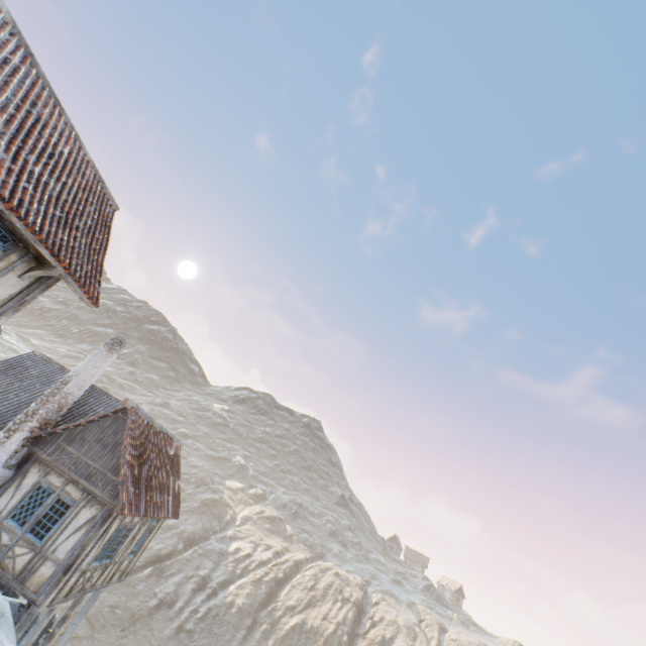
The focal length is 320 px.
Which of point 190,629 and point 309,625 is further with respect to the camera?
point 309,625

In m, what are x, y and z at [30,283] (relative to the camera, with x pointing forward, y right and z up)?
(6.77, -6.12, 0.84)

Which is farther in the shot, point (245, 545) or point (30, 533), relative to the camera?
point (245, 545)

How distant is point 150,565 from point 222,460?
3513 centimetres

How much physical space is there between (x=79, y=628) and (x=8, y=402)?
22034 millimetres

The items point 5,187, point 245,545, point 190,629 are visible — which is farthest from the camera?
point 245,545

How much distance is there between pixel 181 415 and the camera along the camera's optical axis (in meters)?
77.0

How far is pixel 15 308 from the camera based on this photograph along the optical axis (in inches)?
267

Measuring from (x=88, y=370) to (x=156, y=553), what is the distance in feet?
102

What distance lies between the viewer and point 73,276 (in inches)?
279

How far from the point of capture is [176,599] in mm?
30031

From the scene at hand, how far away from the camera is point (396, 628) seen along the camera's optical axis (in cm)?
3803

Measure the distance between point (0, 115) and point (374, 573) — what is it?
72.2 m

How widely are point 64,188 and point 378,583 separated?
6373 cm

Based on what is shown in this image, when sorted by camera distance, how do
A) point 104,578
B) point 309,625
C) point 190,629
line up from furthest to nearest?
point 309,625 > point 190,629 > point 104,578

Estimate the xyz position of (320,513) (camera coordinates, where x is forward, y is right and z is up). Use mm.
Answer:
(70812, -553, -41713)

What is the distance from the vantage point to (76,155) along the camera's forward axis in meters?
8.10

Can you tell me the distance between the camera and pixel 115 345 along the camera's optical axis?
46.6ft

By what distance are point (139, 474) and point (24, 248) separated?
32.9ft

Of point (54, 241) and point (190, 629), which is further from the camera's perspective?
point (190, 629)

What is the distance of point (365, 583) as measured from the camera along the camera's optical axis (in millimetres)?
47719

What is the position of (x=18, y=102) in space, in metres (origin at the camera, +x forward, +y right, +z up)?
(6.35, -5.98, 4.33)

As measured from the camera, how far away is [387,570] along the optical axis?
63.4m
